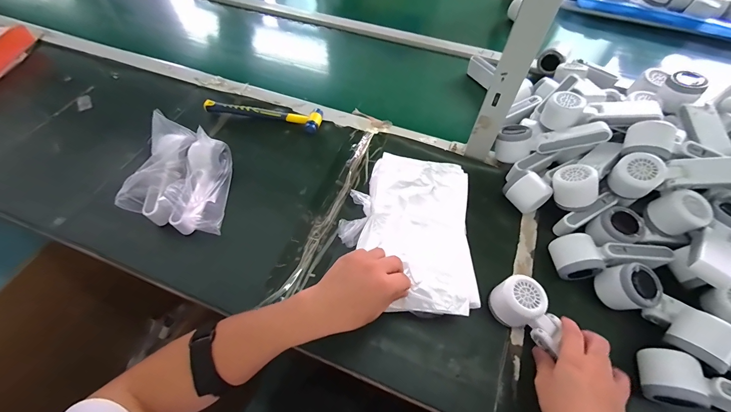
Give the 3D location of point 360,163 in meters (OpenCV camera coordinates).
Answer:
(-0.009, -0.078, 0.584)

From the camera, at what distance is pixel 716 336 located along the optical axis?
0.371 meters

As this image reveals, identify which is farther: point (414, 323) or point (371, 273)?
point (414, 323)

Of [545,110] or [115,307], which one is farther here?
[115,307]

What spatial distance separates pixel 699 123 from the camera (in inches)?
19.98

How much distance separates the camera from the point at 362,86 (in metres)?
1.098

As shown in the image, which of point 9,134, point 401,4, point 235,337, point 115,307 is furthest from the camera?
point 401,4

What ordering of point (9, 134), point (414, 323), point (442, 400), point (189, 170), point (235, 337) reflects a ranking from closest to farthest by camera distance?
point (235, 337) < point (442, 400) < point (414, 323) < point (189, 170) < point (9, 134)

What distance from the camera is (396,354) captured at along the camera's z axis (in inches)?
16.65

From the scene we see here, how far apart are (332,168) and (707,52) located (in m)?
1.075

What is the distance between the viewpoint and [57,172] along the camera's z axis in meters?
0.644

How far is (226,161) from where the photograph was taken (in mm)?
564

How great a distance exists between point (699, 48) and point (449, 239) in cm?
98.2

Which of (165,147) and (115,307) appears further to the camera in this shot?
(115,307)

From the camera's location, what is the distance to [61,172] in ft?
2.123

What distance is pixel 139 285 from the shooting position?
84.4 cm

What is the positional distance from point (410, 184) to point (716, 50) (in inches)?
40.23

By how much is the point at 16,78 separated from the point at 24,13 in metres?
0.714

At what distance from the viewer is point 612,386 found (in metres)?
0.348

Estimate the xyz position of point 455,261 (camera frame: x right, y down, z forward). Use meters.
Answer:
(0.126, 0.078, 0.443)

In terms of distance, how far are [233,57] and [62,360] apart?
164.7cm

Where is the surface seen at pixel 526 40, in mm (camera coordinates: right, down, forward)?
(204, -209, 399)

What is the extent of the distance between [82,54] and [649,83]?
4.005 feet
